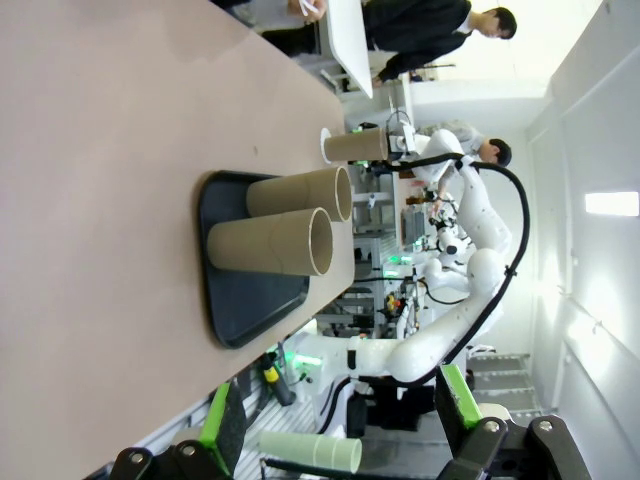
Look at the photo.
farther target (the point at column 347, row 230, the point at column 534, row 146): the point at column 534, row 146
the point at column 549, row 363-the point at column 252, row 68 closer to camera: the point at column 252, row 68
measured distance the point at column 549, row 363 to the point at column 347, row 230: 161.2 inches
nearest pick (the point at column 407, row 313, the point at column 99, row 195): the point at column 99, row 195
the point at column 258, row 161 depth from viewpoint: 24.5 inches
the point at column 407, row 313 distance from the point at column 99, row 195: 114.4 inches
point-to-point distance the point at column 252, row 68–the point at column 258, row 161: 6.9 inches
